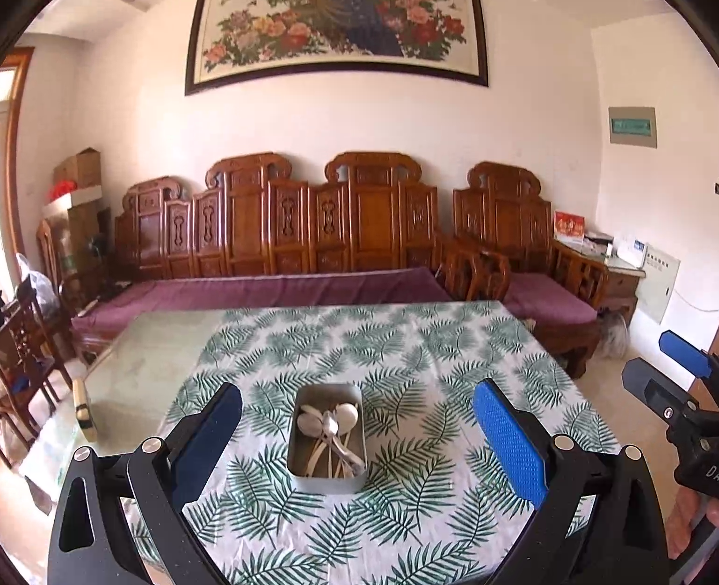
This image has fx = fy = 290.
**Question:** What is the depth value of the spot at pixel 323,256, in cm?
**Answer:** 153.0cm.

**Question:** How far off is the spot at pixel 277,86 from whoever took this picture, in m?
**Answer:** 1.266m.

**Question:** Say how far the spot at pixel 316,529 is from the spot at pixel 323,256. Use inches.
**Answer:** 52.8in.

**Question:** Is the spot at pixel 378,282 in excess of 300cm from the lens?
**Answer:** No.

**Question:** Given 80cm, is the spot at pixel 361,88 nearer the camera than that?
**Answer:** No.

